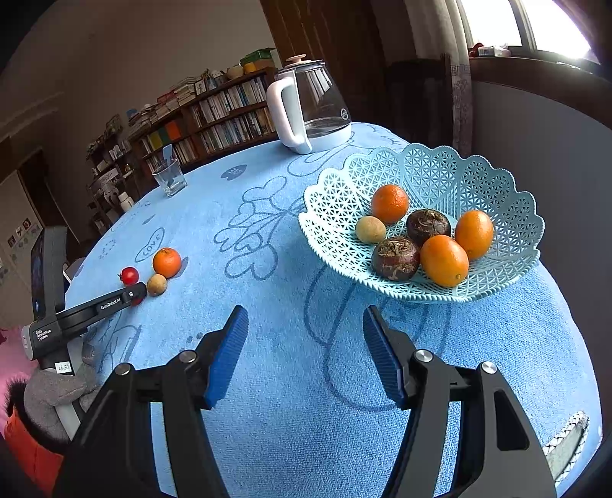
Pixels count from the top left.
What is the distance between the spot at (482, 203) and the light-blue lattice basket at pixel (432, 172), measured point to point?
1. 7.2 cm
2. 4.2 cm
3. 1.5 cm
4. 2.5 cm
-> 1.
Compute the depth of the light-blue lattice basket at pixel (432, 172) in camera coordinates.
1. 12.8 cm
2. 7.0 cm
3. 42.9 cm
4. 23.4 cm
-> 4.
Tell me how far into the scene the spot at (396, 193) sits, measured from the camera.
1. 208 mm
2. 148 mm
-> 1.
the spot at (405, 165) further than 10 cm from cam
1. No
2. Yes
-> 2.
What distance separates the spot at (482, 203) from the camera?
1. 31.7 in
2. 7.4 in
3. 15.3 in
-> 2.
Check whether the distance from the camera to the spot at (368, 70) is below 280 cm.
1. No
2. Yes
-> 2.
